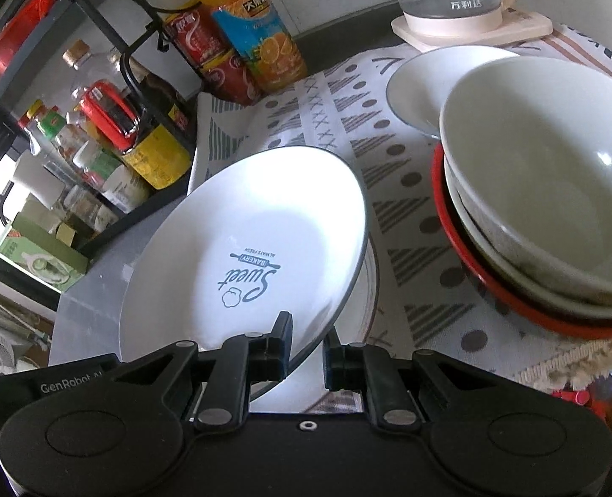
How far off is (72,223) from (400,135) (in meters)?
0.495

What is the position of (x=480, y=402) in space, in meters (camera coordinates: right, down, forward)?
(0.038, 0.034, 0.056)

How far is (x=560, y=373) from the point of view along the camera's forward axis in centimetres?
13.5

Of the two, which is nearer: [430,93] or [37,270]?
[430,93]

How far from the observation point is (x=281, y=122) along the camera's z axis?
372mm

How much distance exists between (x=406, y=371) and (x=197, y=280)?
0.565 ft

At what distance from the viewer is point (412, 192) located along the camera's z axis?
0.782 ft

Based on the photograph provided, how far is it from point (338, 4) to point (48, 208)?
1.845 ft

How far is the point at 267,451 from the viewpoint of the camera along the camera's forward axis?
0.155 feet

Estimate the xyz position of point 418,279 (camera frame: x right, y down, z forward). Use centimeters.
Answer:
(7.6, 2.1, 20.4)

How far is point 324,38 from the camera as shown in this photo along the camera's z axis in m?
0.413

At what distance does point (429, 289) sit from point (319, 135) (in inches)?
8.16

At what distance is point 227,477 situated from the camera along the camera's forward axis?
0.040m

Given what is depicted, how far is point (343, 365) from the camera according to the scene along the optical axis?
0.302 ft

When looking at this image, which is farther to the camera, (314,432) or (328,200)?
(328,200)

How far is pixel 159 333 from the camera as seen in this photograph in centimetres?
19.4

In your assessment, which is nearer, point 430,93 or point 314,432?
point 314,432
